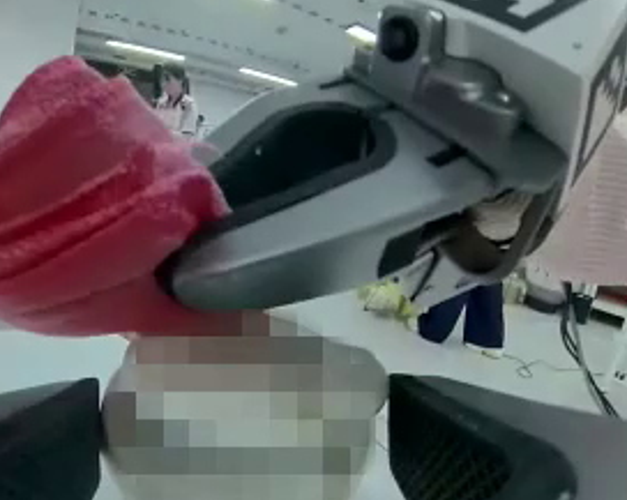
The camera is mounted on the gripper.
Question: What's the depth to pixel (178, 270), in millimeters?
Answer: 101mm

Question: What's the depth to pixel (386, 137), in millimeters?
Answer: 126mm

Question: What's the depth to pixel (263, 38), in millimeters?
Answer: 4483mm

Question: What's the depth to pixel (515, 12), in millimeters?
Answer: 119mm

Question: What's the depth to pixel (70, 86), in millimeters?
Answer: 81mm

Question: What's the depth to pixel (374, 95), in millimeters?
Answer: 141mm

